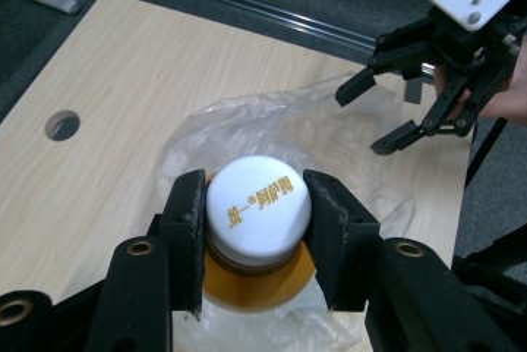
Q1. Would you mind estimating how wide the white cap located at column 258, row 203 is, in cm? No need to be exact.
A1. 3 cm

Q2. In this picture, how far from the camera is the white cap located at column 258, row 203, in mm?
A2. 90 mm

